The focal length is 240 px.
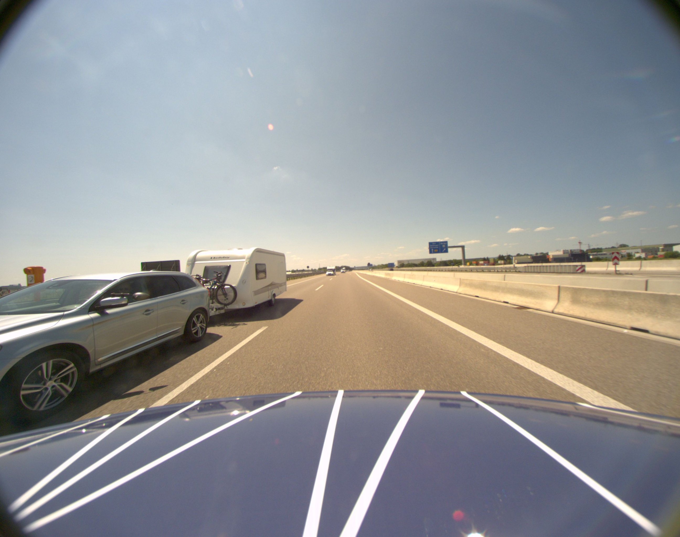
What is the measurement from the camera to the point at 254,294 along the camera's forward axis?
330 inches

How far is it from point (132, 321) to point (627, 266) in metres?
44.4

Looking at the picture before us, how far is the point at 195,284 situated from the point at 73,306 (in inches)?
80.1

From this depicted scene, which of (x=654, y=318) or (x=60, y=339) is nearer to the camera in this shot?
(x=60, y=339)

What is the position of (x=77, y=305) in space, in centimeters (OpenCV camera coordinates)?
(-499, 65, 452)

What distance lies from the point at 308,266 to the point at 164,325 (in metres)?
68.6

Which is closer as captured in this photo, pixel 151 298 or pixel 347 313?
pixel 151 298

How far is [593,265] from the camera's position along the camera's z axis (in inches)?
1276

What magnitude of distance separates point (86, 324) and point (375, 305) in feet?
29.3

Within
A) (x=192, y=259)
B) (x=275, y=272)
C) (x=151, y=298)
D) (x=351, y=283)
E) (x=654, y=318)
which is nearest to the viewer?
(x=151, y=298)

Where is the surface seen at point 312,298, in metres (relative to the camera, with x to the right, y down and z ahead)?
(-1.67, 1.59, 13.68)

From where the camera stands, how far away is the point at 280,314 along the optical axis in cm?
915

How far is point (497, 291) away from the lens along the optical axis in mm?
9752

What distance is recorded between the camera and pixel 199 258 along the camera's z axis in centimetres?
866

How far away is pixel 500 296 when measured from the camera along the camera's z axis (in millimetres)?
9513

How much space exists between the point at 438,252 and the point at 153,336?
8259 cm

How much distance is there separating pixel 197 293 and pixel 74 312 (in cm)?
201

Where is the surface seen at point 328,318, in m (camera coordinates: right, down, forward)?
(-0.42, 1.60, 8.00)

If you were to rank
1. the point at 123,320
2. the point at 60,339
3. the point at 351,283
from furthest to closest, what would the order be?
1. the point at 351,283
2. the point at 123,320
3. the point at 60,339

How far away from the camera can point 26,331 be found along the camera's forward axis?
2.90 meters

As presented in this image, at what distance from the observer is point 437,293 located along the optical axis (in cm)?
1392

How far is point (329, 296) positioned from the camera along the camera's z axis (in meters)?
14.3

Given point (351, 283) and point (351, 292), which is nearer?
point (351, 292)
